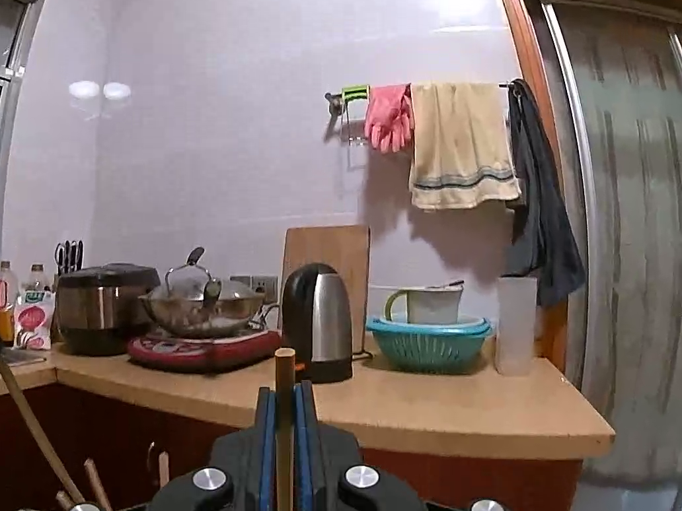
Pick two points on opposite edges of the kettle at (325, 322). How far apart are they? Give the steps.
Actual size ≈ 13.6 cm
Edges: (283, 326), (350, 320)
Apparent size = sqrt((350 - 283)^2 + (326 - 320)^2) = 67 px
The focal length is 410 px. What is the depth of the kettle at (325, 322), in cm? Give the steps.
Distance from the camera = focal length * actual size / apparent size = 410 * 13.6 / 67 = 83.2 cm
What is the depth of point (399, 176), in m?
1.082
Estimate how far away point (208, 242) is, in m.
1.349
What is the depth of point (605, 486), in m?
1.013
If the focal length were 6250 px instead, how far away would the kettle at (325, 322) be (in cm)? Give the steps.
Distance from the camera = focal length * actual size / apparent size = 6250 * 13.6 / 67 = 1268.7 cm
